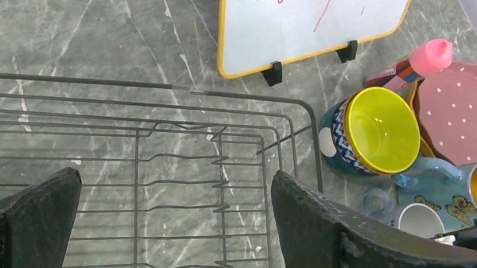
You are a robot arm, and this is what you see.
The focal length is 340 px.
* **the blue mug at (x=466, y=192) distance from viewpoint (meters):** 0.419
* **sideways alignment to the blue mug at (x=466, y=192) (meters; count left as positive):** -0.348
